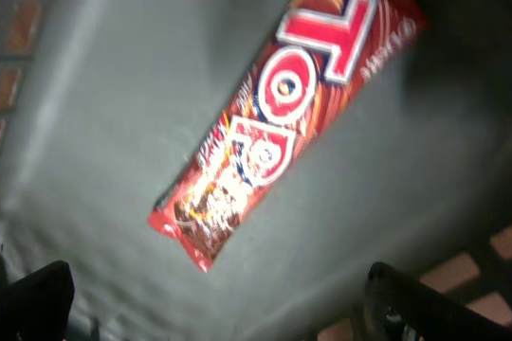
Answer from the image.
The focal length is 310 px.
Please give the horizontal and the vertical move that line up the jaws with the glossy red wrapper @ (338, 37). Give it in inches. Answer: Right: 2.0 in, up: 2.6 in
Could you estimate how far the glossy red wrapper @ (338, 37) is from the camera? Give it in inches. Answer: About 4.8 in
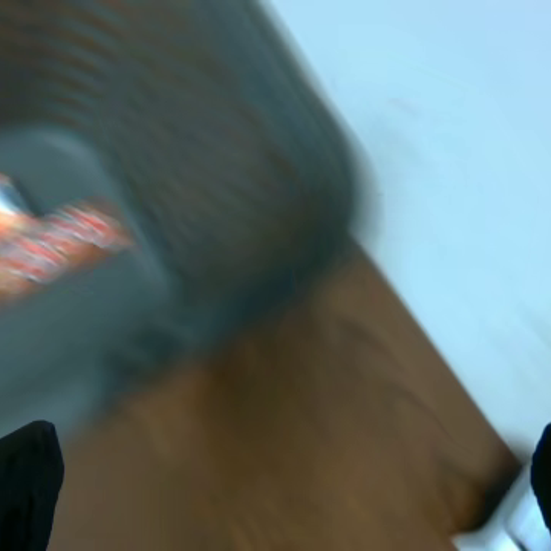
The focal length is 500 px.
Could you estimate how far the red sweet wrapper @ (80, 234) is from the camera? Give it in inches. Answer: About 17.2 in
